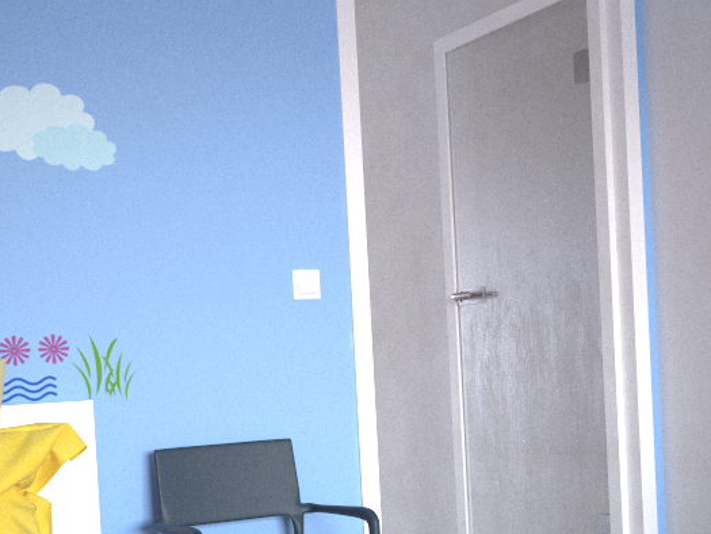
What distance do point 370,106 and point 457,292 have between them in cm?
135

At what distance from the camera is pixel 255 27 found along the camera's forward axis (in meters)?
3.32

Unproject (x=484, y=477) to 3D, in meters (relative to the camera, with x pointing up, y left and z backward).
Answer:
(-0.79, -0.48, -4.44)

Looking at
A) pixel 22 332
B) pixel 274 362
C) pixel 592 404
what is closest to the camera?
pixel 22 332

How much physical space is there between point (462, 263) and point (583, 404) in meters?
0.84

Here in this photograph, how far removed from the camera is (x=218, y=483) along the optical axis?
10.1ft

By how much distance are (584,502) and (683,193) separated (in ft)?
3.46

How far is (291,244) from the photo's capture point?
3.31m

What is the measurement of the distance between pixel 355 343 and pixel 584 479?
1094mm

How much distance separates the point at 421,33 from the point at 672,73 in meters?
1.60

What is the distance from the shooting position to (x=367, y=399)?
3348 millimetres

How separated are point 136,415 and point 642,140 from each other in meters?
1.84

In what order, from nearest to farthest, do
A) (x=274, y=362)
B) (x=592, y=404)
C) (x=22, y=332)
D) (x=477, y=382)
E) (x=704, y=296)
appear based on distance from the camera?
(x=22, y=332), (x=274, y=362), (x=704, y=296), (x=592, y=404), (x=477, y=382)

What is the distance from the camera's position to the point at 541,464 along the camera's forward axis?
4.16 m

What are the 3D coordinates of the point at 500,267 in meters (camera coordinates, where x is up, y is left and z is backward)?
(-0.01, -0.52, -4.36)

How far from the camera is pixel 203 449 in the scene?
308 cm

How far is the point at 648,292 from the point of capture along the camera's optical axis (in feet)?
12.6

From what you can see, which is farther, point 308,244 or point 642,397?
point 642,397

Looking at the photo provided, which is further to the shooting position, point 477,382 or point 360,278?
point 477,382

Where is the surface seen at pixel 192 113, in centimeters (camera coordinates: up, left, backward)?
(40, 43, -322)

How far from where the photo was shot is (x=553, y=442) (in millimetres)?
4100

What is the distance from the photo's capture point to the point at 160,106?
318 cm

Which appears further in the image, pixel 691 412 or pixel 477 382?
pixel 477 382
